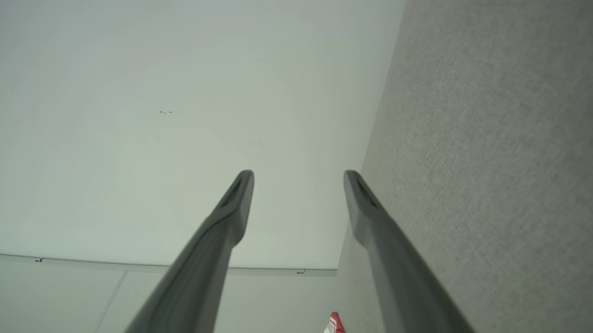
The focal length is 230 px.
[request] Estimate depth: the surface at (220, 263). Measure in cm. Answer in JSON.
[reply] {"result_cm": 7.1}
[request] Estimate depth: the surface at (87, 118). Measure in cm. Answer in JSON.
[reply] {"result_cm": 63.4}
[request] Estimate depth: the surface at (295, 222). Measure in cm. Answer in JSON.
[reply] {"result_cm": 85.8}
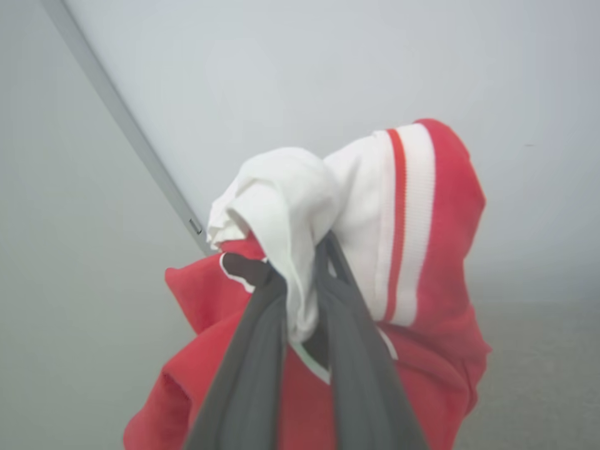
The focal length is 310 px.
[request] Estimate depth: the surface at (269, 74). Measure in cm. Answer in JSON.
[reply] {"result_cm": 42.0}
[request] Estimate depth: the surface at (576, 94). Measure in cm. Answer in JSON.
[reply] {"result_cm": 32.3}
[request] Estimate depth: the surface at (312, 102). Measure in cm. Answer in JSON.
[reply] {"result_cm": 42.6}
